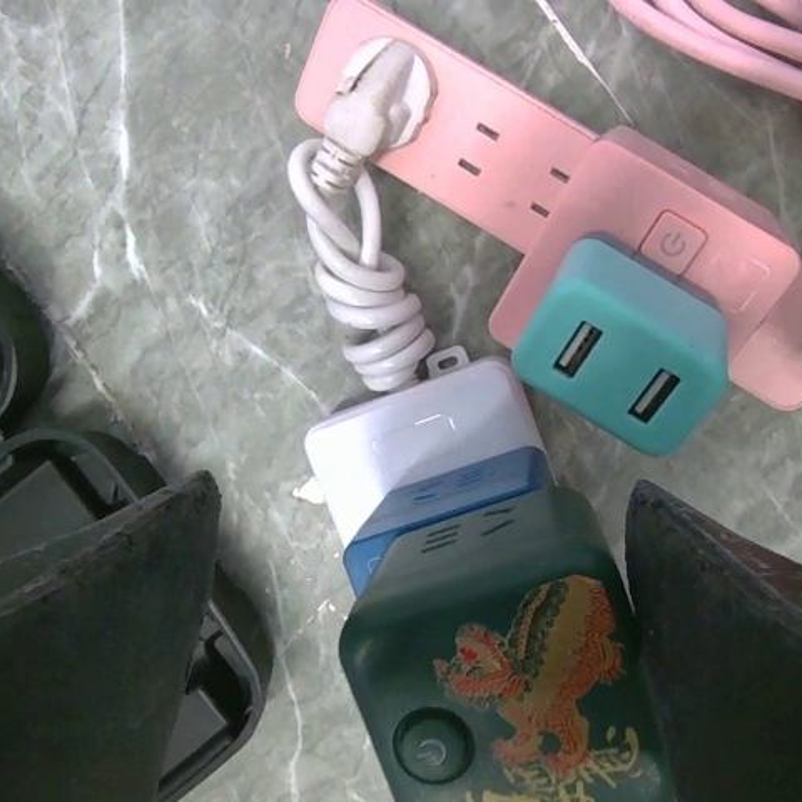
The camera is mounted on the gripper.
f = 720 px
Operator: A horizontal scan of the image sees the green adapter at <495, 669> before the teal adapter at <622, 345>. At which edge, left or right, does the scan finish?
A. left B. right
Robot: B
Operator: For a loop over y counting up from 0 in top-left-origin pixel coordinates, which is reached first, the teal adapter at <622, 345> or the green adapter at <495, 669>?
A. the green adapter B. the teal adapter
Robot: B
Operator: Making a collage where they overlap and the real depth order is kept, which of the teal adapter at <622, 345> or the pink power strip at <480, 141> goes behind?
A. the pink power strip B. the teal adapter
Robot: A
Operator: Assuming the green adapter at <495, 669> and the pink power strip at <480, 141> were identical in real size, which would cover fewer pixels, the green adapter at <495, 669> or the pink power strip at <480, 141>?
A. the pink power strip B. the green adapter
Robot: A
Operator: To push the teal adapter at <622, 345> off the farther of the photo's left and right edges, which side of it do I poke, right or left?
A. left B. right
Robot: B
